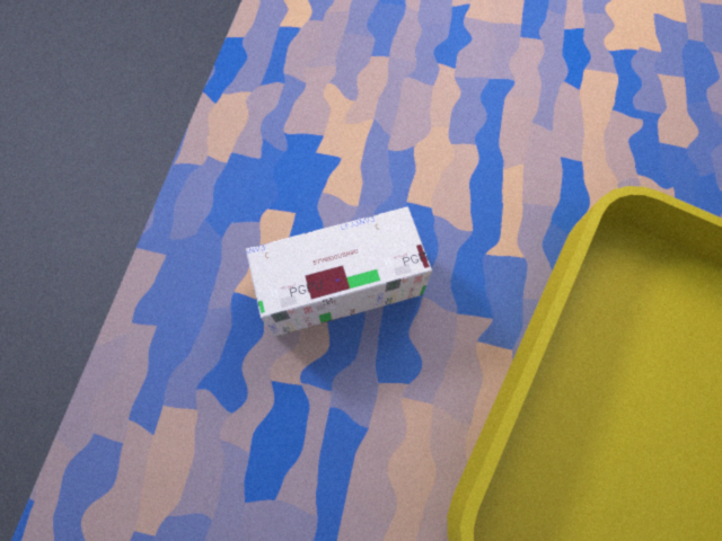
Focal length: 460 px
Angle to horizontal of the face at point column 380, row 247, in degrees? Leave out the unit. 0
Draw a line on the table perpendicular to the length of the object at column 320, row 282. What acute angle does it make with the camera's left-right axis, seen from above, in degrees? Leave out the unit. 73
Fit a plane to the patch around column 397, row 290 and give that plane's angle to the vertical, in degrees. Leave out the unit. 0
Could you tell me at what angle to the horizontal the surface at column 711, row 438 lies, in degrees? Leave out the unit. 0
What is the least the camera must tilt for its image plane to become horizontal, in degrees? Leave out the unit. 22
